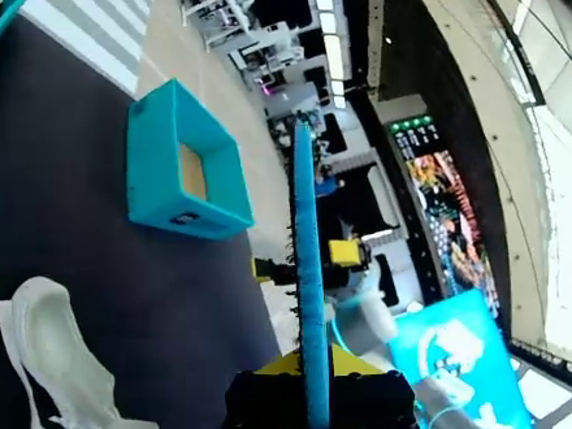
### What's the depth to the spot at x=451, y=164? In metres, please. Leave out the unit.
6.22

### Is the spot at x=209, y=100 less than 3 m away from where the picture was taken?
No

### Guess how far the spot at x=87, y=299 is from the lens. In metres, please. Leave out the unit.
0.32

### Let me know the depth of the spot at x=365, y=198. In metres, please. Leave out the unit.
7.29

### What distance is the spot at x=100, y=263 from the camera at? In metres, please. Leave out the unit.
0.37

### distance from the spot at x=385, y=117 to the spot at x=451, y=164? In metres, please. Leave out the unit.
2.34

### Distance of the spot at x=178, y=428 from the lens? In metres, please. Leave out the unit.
0.36

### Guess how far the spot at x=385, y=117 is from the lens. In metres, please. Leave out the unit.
7.27

